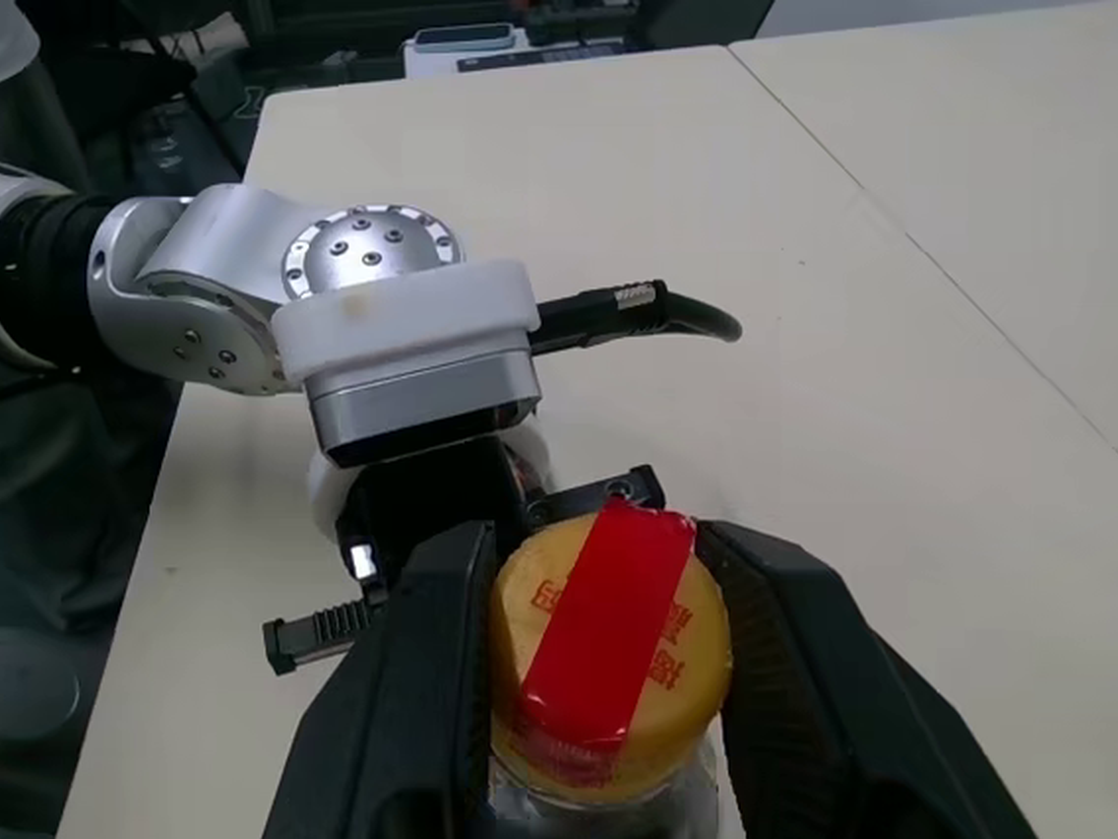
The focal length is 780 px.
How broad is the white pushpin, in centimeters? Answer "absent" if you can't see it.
absent
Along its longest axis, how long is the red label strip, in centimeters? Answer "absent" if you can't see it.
close to 2.6 cm
